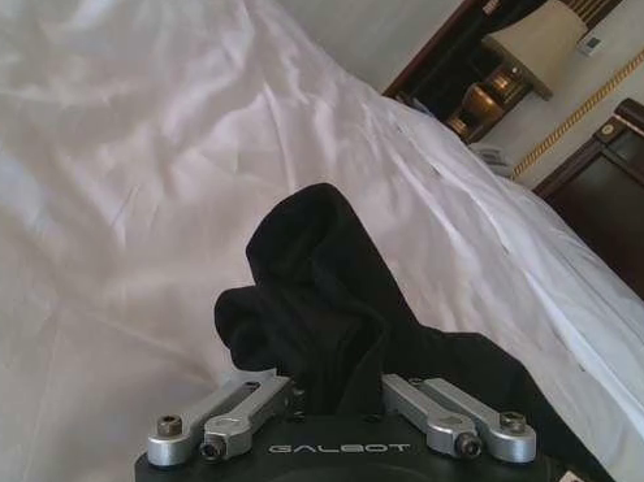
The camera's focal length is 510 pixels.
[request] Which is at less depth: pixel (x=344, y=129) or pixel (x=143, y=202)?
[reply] Pixel (x=143, y=202).
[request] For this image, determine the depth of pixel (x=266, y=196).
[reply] 0.414 m.
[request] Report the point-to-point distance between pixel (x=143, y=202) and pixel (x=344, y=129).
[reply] 0.532 m.
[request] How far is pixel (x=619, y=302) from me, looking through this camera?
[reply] 1.099 m.
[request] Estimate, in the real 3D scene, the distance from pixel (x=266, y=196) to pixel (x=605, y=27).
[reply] 2.678 m.
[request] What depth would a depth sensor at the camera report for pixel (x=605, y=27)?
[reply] 2.498 m.
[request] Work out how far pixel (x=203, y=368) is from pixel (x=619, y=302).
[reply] 1.094 m.
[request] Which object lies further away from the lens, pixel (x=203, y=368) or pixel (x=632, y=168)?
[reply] Pixel (x=632, y=168).
